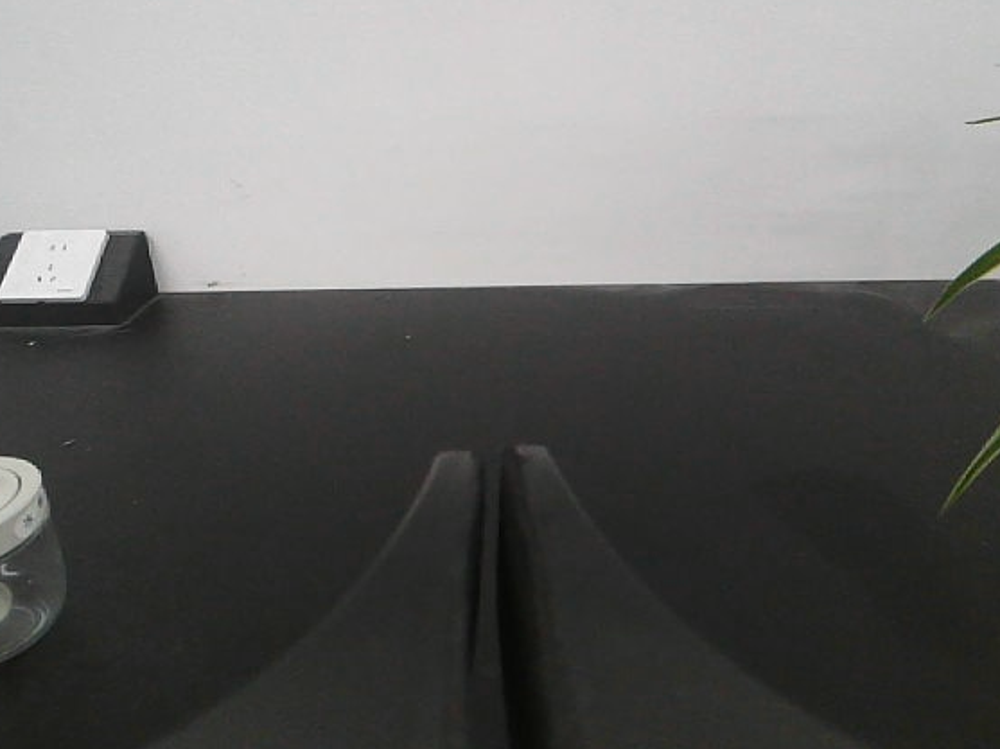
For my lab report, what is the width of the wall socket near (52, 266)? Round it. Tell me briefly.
3 inches
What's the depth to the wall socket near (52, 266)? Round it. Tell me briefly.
Somewhere near 34 inches.
